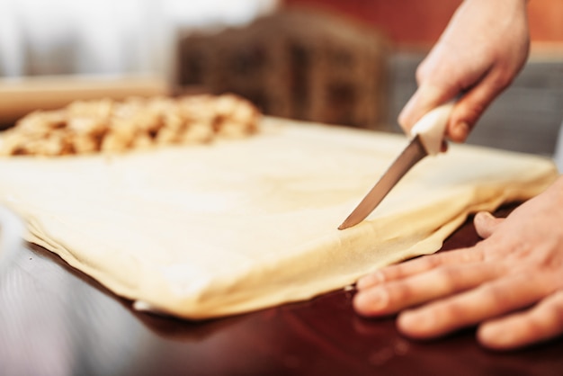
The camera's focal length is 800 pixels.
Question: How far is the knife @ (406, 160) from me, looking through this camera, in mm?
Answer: 636 millimeters

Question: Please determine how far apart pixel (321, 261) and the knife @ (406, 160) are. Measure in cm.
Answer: 12.7 centimeters

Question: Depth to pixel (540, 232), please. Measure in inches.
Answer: 21.5 inches

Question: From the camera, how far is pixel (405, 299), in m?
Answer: 0.497 meters

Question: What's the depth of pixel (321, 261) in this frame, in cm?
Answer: 56.1 centimeters

